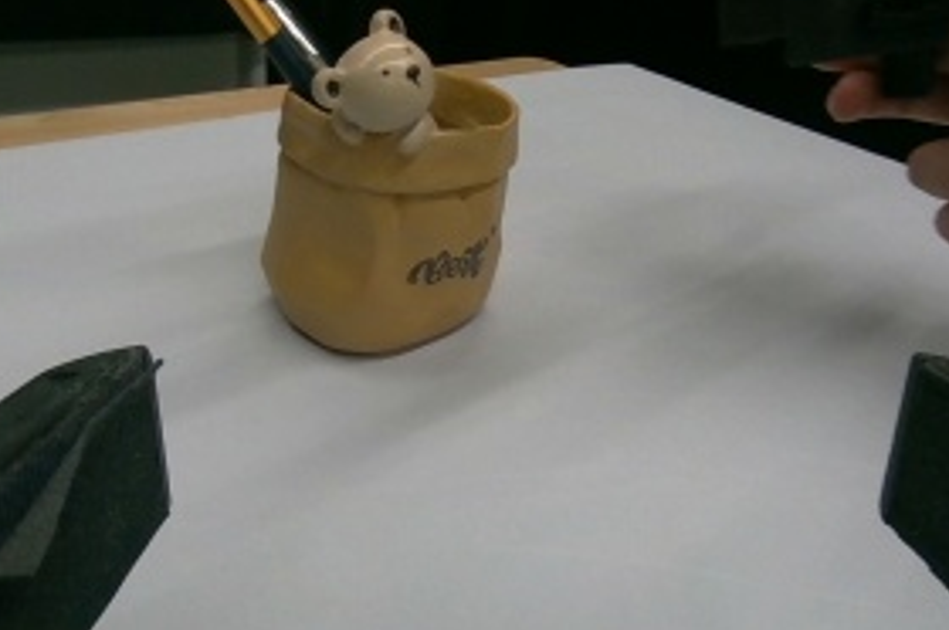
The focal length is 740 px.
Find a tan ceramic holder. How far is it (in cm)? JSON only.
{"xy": [384, 228], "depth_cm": 22.3}
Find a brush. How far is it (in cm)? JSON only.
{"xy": [269, 22], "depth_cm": 21.6}
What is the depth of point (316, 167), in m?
0.221
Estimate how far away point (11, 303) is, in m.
0.250
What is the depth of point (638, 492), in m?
0.214
